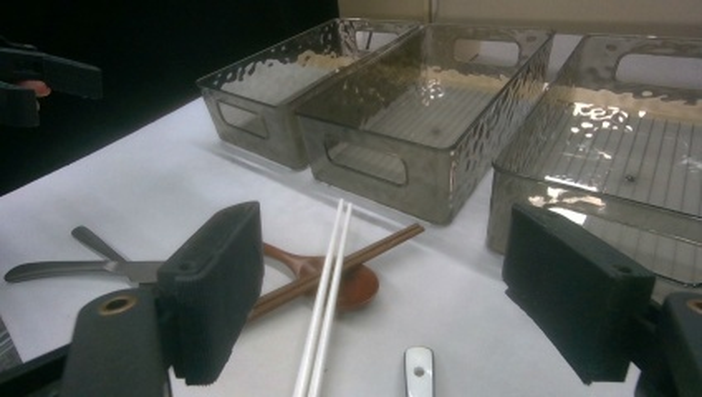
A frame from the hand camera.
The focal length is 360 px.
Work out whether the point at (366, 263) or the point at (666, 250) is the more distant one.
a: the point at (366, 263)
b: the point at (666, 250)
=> a: the point at (366, 263)
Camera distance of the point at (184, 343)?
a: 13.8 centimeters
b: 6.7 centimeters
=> b: 6.7 centimeters
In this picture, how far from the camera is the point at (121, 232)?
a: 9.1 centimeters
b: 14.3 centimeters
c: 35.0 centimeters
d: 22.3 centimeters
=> c: 35.0 centimeters
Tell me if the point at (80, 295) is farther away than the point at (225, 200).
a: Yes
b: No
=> b: No
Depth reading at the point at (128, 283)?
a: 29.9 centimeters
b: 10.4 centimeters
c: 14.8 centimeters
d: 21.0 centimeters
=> a: 29.9 centimeters
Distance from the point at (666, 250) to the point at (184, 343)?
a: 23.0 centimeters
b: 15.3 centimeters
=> a: 23.0 centimeters
